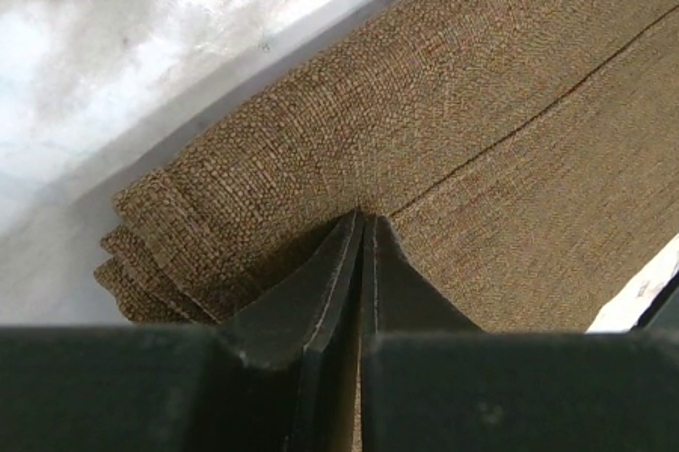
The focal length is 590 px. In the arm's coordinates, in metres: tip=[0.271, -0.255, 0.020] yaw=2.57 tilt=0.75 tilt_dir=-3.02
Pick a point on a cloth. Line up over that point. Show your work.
Cloth: pixel (540, 112)
Going straight down, the gripper lands at: (350, 217)
Error right in the image ~ 0.060 m
Error up in the image ~ 0.018 m
Image right, in the arm's axes = (cos(yaw), sin(yaw)) = (cos(2.57), sin(2.57)) = (-0.841, 0.541)
Image up, in the arm's axes = (-sin(yaw), cos(yaw)) = (-0.541, -0.841)
Move = error right * image right + error up * image up = 0.060 * (-0.841, 0.541) + 0.018 * (-0.541, -0.841) = (-0.060, 0.017) m
Target = tip + move = (0.271, -0.255) + (-0.060, 0.017) = (0.211, -0.238) m
Distance to move = sqrt((-0.060)**2 + 0.017**2) = 0.062 m
Already lined up (within 0.02 m)? 0.062 >= 0.02, so no
